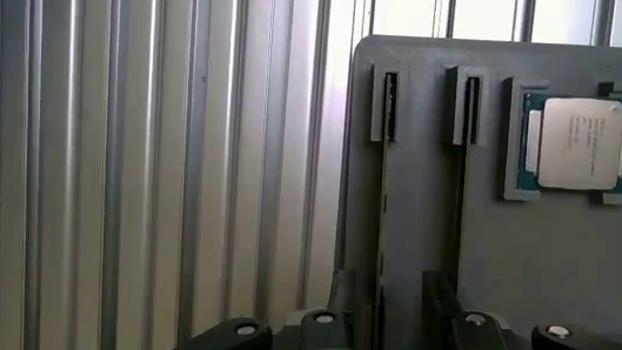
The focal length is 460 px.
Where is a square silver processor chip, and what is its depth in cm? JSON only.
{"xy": [581, 128], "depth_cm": 21.1}
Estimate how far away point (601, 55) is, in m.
0.224
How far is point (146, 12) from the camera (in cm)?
22.8
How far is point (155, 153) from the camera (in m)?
0.234
